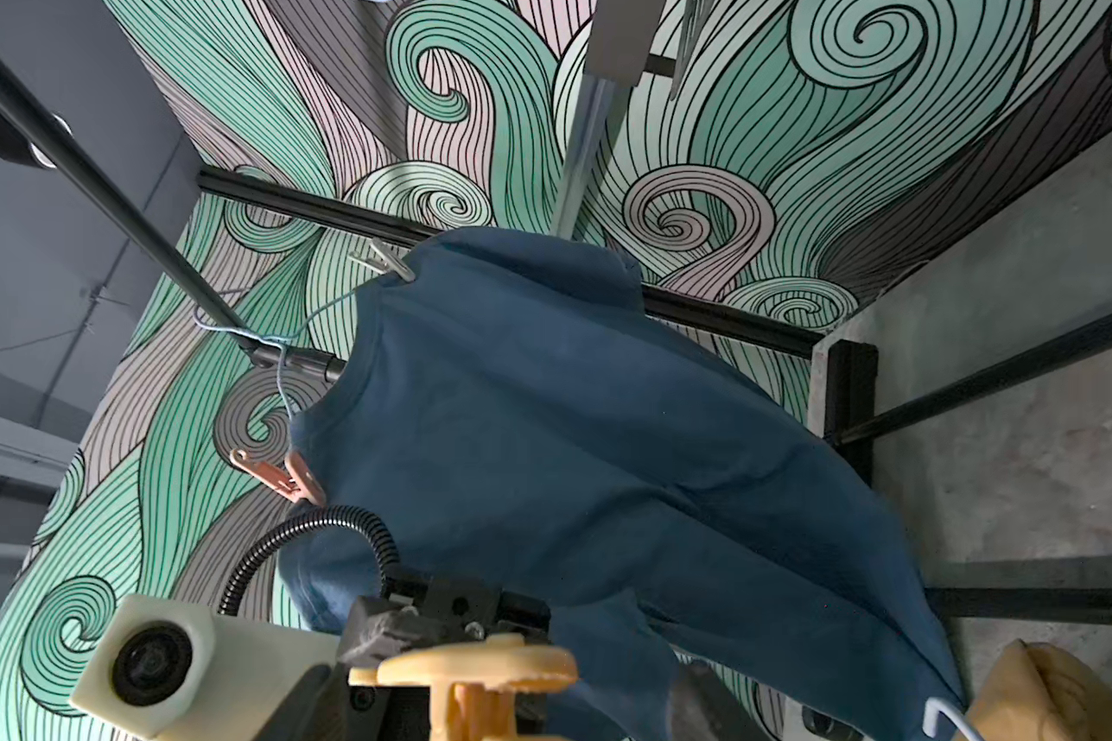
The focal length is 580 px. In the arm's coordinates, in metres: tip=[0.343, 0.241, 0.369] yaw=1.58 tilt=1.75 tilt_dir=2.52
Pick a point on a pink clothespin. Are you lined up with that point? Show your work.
Pink clothespin: pixel (291, 484)
Spot straight below the gripper: (497, 693)
Gap right in the picture ≈ -0.017 m
Gap up in the picture ≈ 0.338 m
Picture right, in the arm's axes = (cos(yaw), sin(yaw)) = (cos(1.58), sin(1.58)) = (-0.009, 1.000)
Picture up, in the arm's axes = (-sin(yaw), cos(yaw)) = (-1.000, -0.009)
Move = gap right · picture right + gap up · picture up = -0.017 · (-0.009, 1.000) + 0.338 · (-1.000, -0.009) = (-0.338, -0.020) m
New position = tip + move = (0.343, 0.241) + (-0.338, -0.020) = (0.005, 0.221) m
Length of the move = √((-0.338)² + (-0.020)²) = 0.339 m
Lined up (within 0.02 m)? 0.339 ≥ 0.02, so no
